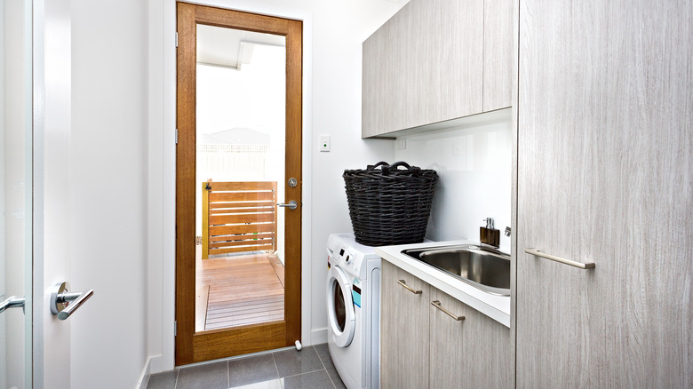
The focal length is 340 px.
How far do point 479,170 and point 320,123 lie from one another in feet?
3.71

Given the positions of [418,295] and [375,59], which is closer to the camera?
[418,295]

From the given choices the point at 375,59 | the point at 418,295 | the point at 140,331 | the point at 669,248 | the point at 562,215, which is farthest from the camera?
the point at 375,59

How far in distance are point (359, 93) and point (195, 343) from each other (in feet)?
6.59

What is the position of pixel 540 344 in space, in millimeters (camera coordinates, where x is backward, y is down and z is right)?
(-823, 365, 473)

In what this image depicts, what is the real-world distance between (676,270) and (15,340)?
1.15 meters

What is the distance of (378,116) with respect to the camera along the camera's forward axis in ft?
7.34

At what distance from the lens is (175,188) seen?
6.82 ft

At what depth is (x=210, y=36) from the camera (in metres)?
2.15

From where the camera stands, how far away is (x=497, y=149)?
1.63m

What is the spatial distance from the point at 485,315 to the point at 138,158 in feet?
5.84

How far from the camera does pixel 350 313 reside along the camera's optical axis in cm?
177

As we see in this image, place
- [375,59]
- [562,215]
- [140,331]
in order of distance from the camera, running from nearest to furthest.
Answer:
1. [562,215]
2. [140,331]
3. [375,59]

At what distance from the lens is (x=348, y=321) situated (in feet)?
5.82

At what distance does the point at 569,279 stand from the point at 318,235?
178 cm

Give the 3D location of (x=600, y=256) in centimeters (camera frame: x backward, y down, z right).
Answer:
(-69, 13, 52)

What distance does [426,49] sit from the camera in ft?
5.59

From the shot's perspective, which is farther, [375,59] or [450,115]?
[375,59]

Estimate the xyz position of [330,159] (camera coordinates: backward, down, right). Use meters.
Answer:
(-2.41, -0.25, -0.12)

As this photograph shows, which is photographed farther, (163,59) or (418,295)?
(163,59)

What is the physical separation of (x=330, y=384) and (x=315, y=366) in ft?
0.70

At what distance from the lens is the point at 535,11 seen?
845mm

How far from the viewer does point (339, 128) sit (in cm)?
243
